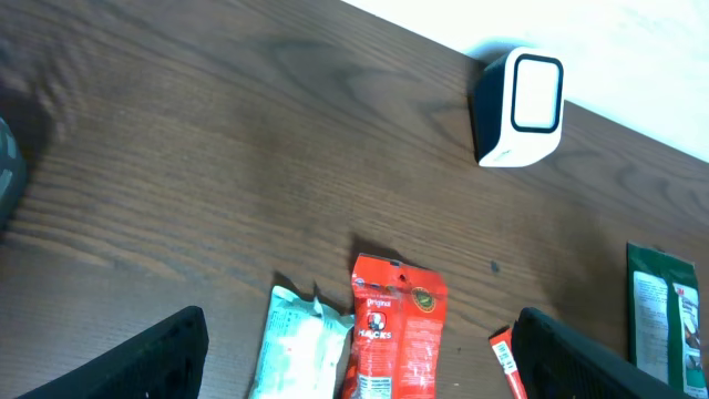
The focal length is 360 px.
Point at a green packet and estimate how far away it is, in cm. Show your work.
Pixel: (306, 326)
Endpoints: (263, 342), (339, 358)
Span in pixels = √((339 - 263)² + (358 - 342)²) = 78 px
True span ≈ 6.8 cm
Distance = focal length × true span / span in pixels = 360 × 6.8 / 78 = 31.4 cm
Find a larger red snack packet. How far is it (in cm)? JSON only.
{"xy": [400, 289], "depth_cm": 35.4}
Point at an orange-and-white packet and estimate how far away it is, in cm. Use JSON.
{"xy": [501, 341], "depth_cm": 41.1}
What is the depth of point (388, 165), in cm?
41.1
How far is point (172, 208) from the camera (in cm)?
32.9
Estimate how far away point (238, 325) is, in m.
0.328
